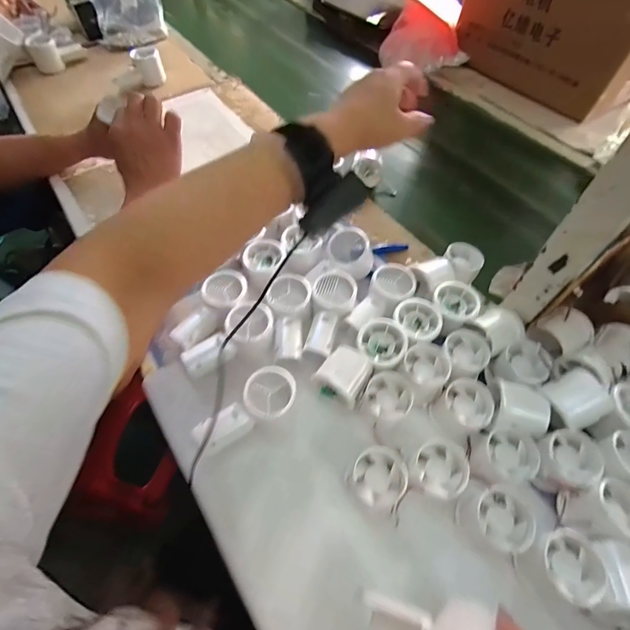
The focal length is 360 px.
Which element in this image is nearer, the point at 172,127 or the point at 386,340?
the point at 386,340

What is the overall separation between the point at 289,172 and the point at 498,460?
1.124ft

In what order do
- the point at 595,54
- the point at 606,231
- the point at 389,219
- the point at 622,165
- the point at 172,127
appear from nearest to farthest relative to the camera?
the point at 622,165, the point at 606,231, the point at 172,127, the point at 389,219, the point at 595,54

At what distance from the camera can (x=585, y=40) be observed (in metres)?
0.687

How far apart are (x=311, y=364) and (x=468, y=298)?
21.9cm

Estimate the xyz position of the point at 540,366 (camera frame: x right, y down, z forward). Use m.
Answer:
(0.261, 0.059, 0.411)

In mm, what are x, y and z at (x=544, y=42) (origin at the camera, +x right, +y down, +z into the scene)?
(482, -572, 743)

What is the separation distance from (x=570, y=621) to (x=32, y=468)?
1.407 feet

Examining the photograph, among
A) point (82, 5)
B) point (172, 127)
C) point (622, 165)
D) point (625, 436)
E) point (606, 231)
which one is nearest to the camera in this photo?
point (622, 165)

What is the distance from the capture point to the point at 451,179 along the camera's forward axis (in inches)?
27.80

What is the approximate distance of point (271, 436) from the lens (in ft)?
1.272

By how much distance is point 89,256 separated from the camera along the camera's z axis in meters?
0.239

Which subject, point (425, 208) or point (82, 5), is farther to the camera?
point (82, 5)

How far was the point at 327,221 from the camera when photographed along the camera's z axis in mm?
336

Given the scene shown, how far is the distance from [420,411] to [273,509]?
19.1cm

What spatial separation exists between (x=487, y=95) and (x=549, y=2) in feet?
0.589

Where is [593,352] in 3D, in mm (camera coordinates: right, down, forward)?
(325, 44, 414)

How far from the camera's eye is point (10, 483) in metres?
0.178

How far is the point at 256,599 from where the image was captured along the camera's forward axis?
0.329 m

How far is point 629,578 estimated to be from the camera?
0.297 metres

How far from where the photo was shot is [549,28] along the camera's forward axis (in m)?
0.728

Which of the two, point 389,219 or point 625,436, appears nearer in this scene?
point 625,436

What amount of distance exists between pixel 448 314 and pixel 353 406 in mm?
170
